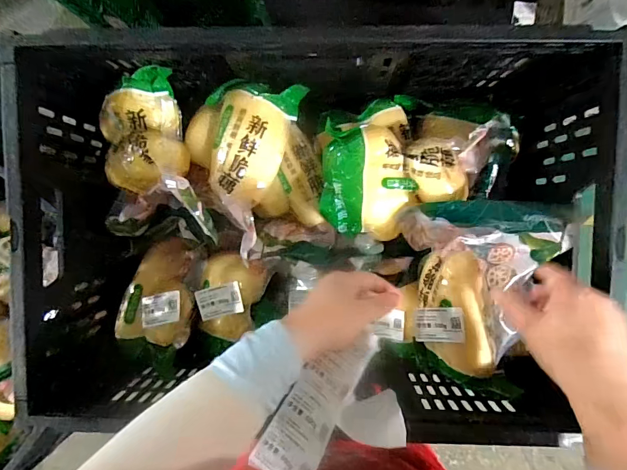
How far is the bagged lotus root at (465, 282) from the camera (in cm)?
45.6
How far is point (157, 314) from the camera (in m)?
0.49
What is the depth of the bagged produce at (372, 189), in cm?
47.5
